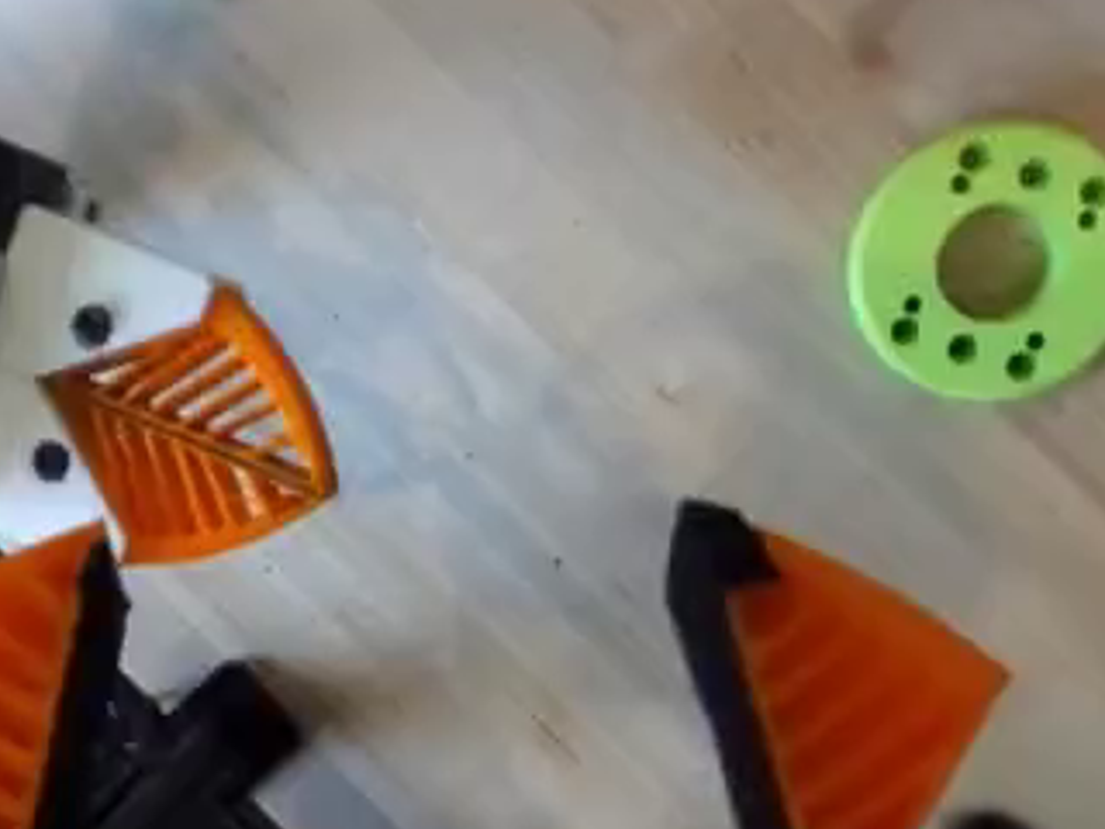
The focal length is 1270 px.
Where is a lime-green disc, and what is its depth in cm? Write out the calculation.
Pixel: (1030, 170)
Endpoints: (915, 382), (1076, 140)
Size in pixels = sqrt((1076 - 915)**2 + (382 - 140)**2) = 291 px
True size ~ 9.0 cm
Distance from the camera = focal length * true size / size in pixels = 1270 * 9.0 / 291 = 39.3 cm
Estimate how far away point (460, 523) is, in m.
0.489
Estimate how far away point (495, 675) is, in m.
0.495
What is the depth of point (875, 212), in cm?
42.0
